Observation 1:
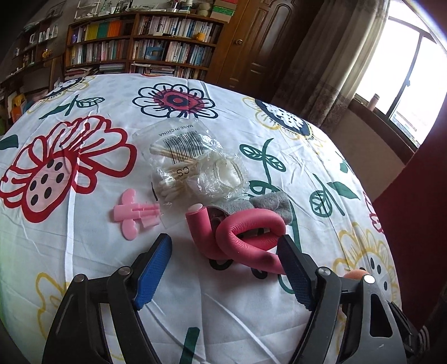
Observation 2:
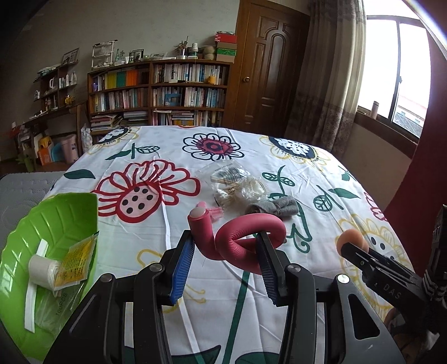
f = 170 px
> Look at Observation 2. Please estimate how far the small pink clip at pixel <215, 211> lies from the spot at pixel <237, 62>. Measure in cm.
185.6 centimeters
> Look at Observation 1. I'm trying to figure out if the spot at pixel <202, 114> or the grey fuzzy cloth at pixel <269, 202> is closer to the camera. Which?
the grey fuzzy cloth at pixel <269, 202>
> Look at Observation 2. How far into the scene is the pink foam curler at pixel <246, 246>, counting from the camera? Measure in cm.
11.5 centimeters
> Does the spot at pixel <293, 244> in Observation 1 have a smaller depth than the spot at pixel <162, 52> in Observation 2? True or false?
true
